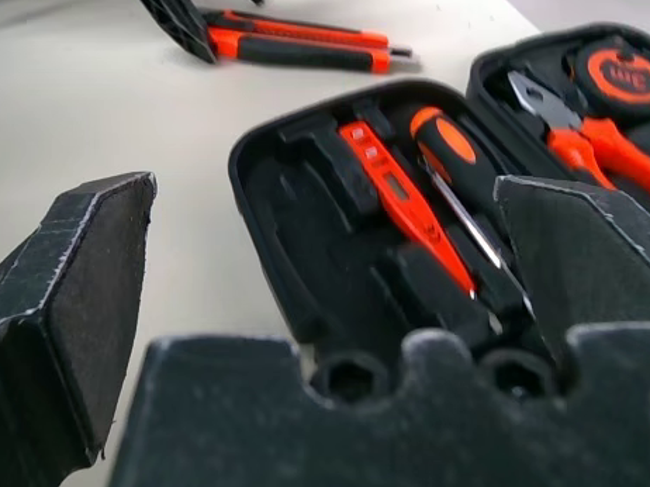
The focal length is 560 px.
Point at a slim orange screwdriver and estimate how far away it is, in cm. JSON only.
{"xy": [398, 194], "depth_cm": 26.6}
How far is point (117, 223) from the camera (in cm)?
8.1
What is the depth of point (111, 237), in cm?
7.8
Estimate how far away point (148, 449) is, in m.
0.043
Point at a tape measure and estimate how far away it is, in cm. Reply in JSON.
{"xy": [618, 78], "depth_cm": 31.7}
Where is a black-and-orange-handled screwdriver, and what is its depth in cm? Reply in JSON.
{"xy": [452, 142], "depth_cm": 28.5}
